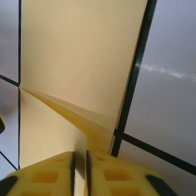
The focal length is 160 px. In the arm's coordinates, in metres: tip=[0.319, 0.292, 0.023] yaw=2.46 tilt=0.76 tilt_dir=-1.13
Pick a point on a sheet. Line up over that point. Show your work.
Sheet: at (82, 53)
Spot straight below the gripper: (92, 152)
Gap right in the image ≈ -0.005 m
Gap up in the image ≈ 0.060 m
Image right, in the arm's axes = (cos(yaw), sin(yaw)) = (cos(2.46), sin(2.46)) = (-0.777, 0.630)
Image up, in the arm's axes = (-sin(yaw), cos(yaw)) = (-0.630, -0.777)
Move = gap right × image right + gap up × image up = -0.005 × (-0.777, 0.630) + 0.060 × (-0.630, -0.777) = (-0.034, -0.050) m
New position = tip + move = (0.319, 0.292) + (-0.034, -0.050) = (0.285, 0.242) m
Distance to move = √((-0.034)² + (-0.050)²) = 0.060 m
Lined up before the move (within 0.02 m)? 0.060 ≥ 0.02, so no
